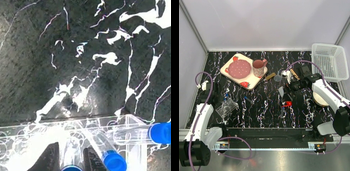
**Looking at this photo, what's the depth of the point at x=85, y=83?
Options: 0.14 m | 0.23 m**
0.23 m

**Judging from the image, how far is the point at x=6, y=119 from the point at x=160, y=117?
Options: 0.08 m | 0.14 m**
0.14 m

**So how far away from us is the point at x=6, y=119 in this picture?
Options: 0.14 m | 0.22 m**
0.22 m

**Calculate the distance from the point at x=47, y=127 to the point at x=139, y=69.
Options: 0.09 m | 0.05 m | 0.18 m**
0.09 m

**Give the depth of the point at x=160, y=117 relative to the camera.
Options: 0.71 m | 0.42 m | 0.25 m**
0.25 m

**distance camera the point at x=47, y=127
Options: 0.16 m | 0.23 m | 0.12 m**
0.23 m

